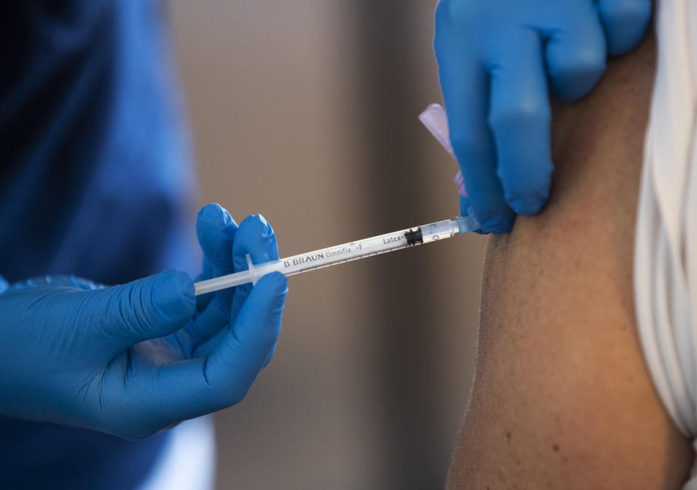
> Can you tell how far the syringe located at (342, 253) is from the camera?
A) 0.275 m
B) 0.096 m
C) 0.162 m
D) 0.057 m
A)
